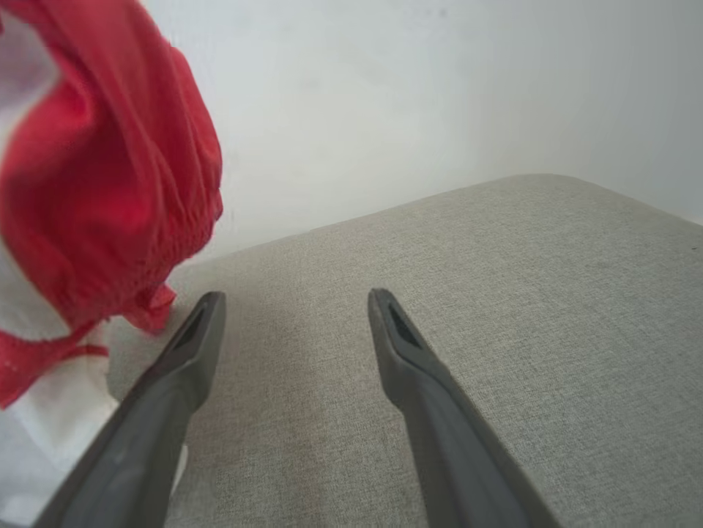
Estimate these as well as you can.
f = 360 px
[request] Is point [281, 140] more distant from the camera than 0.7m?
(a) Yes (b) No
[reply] b
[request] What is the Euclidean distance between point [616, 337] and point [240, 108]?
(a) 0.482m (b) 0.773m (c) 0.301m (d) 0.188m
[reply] a
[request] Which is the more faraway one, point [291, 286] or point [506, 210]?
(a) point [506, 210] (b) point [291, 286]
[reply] a
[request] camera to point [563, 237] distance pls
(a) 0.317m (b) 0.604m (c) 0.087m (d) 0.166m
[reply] a
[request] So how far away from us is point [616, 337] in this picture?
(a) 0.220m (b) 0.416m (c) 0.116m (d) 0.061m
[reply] a
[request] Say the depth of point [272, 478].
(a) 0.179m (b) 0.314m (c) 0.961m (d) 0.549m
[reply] a
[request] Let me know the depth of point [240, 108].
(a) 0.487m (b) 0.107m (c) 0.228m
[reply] a
